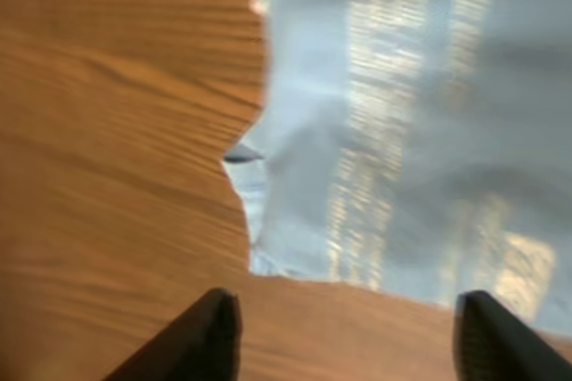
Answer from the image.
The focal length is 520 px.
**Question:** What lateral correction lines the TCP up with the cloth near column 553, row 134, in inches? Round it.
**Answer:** right 3 in

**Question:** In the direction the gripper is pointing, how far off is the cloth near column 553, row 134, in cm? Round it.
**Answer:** 12 cm

